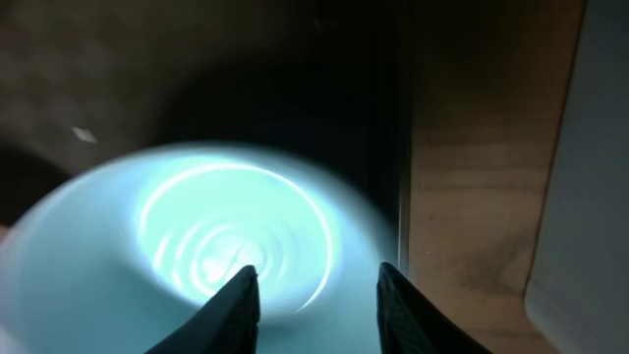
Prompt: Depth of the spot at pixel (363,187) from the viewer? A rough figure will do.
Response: Its depth is about 135 millimeters.

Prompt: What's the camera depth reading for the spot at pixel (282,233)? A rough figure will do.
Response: It's roughly 136 millimeters from the lens.

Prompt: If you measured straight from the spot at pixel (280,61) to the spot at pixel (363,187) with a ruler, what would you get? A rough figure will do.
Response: It's about 60 millimeters.

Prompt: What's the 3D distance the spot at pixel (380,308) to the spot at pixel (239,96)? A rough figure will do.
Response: Estimated: 89 millimeters.

